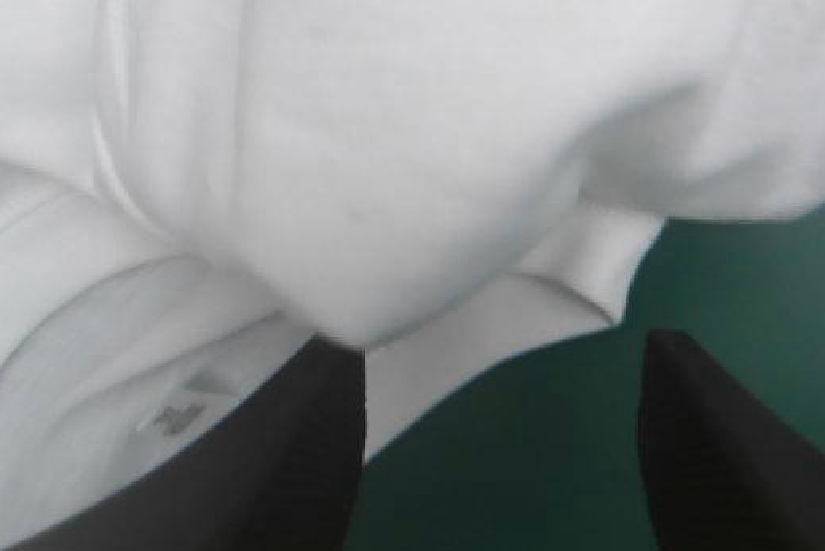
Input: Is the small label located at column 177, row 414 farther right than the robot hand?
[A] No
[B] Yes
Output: [A] No
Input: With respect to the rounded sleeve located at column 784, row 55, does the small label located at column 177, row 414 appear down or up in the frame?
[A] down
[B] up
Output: [A] down
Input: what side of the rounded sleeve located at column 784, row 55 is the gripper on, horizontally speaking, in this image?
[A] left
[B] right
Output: [A] left
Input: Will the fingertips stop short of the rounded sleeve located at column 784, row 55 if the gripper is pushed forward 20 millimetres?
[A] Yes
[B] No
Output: [B] No
